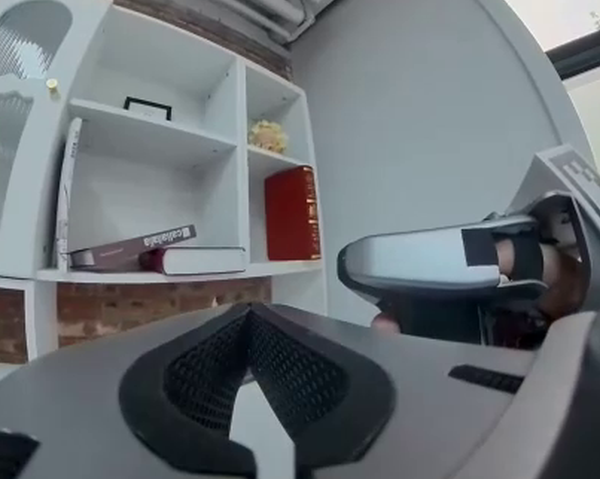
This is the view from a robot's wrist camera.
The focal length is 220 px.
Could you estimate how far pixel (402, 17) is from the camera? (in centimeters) 73.3 cm
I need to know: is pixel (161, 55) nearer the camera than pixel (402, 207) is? Yes
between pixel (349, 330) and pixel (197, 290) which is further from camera Pixel (197, 290)
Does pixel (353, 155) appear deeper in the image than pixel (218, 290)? Yes
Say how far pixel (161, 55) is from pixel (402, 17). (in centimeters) 109.7 cm
